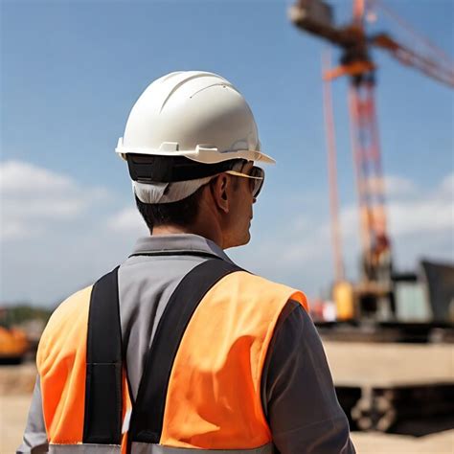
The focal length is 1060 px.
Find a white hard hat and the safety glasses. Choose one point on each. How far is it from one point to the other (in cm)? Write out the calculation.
White hard hat: pixel (192, 121), depth ≈ 175.3 cm
Safety glasses: pixel (253, 179), depth ≈ 177.0 cm
Gap in the image plane ≈ 14.0 cm
Depth gap = 177.0 - 175.3 = 1.7 cm
Total distance = √(gap in the image plane² + depth gap²) = √(14.0² + 1.7²) = 14.1 cm
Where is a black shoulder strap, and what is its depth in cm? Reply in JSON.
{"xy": [169, 347], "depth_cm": 158.3}
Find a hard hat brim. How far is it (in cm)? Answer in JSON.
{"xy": [199, 154], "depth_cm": 171.0}
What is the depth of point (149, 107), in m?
1.80
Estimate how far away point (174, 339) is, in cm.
158.2
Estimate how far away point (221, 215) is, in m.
1.74
